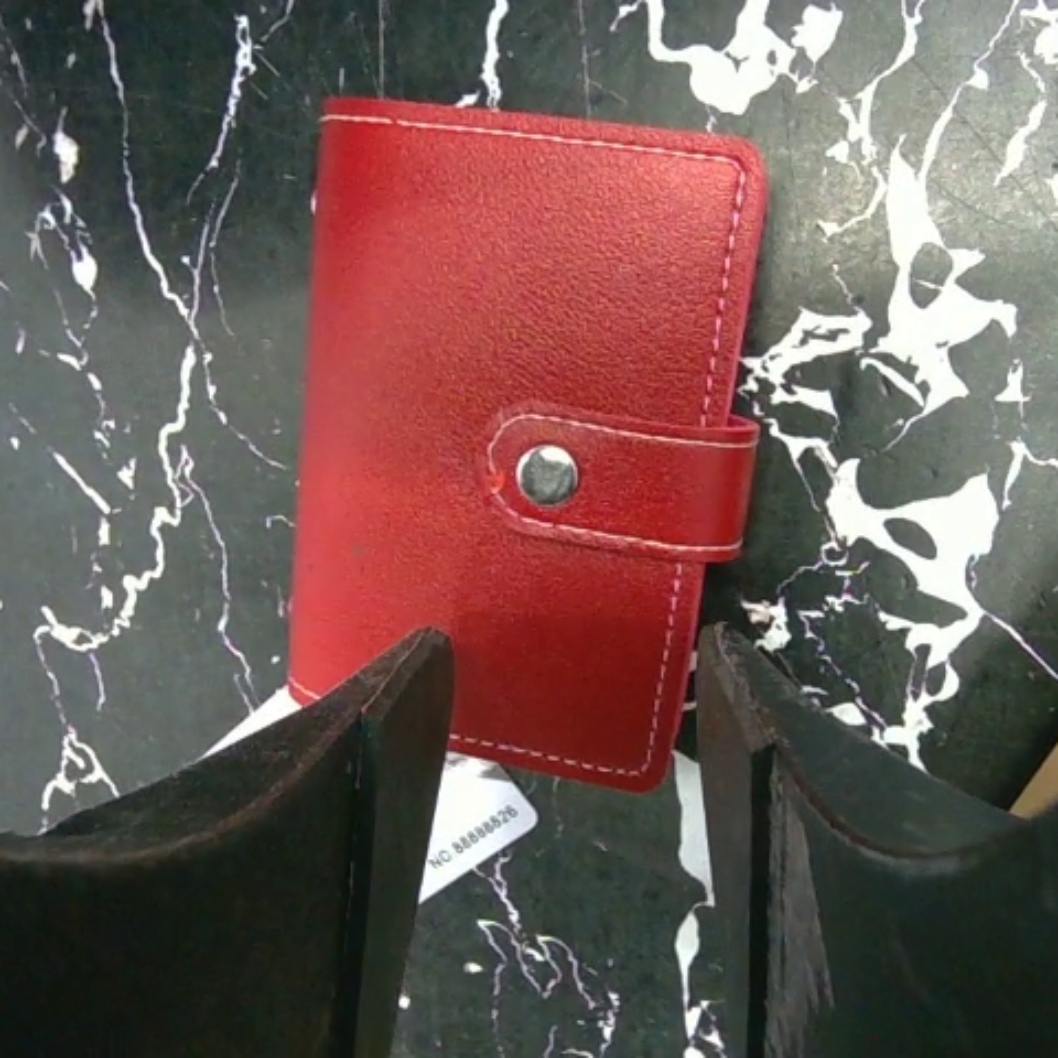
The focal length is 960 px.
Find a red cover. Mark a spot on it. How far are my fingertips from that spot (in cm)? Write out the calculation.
Where the fingertips would meet: at (566, 652), depth ≈ 14.9 cm
Red cover: at (534, 265), depth ≈ 14.4 cm
Forward = object depth - fingertip depth = 14.4 - 14.9 = -0.5 cm
Right of the fingertips ≈ -0.5 cm
Down from the fingertips ≈ -5.9 cm
Total distance = sqrt(forward^2 + right^2 + down^2) = sqrt((-0.5)^2 + (-0.5)^2 + (-5.9)^2) = 5.9 cm
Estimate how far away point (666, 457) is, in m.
0.145
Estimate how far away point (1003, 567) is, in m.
0.158
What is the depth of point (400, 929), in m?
0.113
